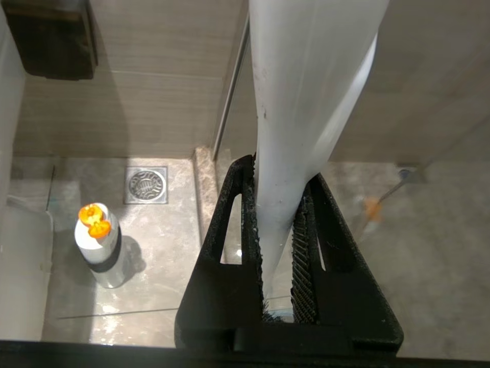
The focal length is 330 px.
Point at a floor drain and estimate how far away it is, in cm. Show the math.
Position in the image: (146, 190)
Edges: (125, 185), (166, 185)
Span in the image = 166 - 125 = 41 px
Physical span ≈ 9.6 cm
Distance = focal length × physical span / span in the image = 330 × 9.6 / 41 = 77.3 cm
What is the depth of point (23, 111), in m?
0.637
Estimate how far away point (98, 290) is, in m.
0.652
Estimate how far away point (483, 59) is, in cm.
64.2
